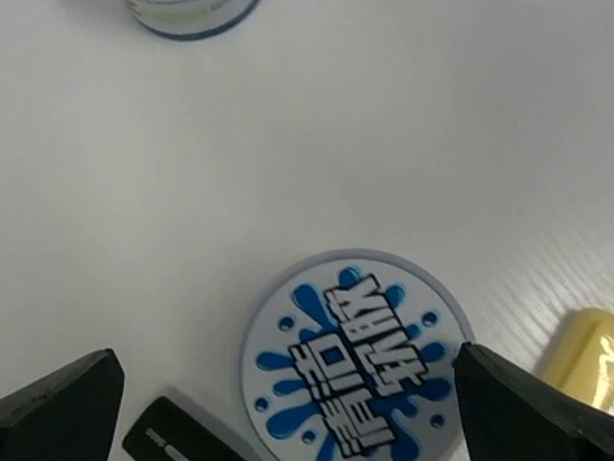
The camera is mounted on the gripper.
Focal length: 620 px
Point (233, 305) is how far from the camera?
0.229 m.
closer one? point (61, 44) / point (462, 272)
Point (462, 272).
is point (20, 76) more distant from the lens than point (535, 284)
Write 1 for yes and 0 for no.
1
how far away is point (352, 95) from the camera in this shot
0.242 m.
